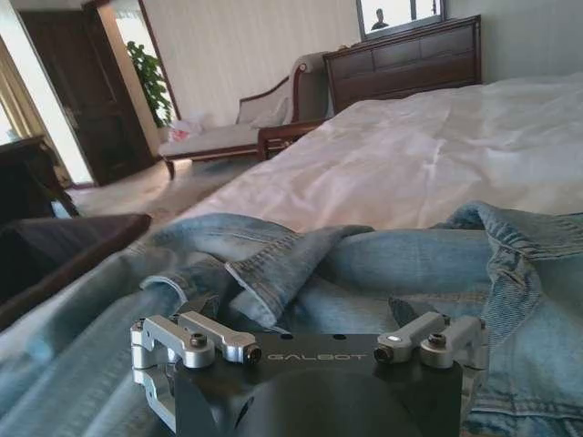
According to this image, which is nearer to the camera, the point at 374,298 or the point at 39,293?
the point at 374,298

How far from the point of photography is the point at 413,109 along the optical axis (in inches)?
46.59

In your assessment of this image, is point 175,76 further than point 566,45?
Yes

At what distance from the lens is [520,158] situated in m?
0.582

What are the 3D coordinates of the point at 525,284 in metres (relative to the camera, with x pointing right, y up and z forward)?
(0.187, -0.050, 0.279)

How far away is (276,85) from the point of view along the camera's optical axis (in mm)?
3732

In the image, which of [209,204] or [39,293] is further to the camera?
[209,204]

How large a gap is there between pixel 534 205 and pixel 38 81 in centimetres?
496.3

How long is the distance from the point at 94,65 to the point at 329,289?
197.10 inches

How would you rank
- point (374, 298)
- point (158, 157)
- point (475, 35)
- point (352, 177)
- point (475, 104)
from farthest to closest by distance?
point (158, 157), point (475, 35), point (475, 104), point (352, 177), point (374, 298)

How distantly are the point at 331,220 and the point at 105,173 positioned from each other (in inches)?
181.00

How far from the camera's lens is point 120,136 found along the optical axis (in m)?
4.638

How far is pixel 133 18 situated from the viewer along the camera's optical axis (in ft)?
14.594

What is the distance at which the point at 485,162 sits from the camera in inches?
24.09

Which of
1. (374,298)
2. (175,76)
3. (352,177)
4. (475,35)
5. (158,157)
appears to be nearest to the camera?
(374,298)

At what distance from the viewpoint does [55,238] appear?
796 millimetres

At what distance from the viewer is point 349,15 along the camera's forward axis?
3171mm

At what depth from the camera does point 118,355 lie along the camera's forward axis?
0.918 feet

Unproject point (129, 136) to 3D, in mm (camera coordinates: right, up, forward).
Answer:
(-2096, 1130, 4706)

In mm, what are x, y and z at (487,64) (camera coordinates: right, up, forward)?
(1652, 1299, 2918)

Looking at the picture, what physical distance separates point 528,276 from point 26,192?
11.097 feet

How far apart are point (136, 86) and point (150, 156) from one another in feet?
3.100

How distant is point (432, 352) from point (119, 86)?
5.255 meters
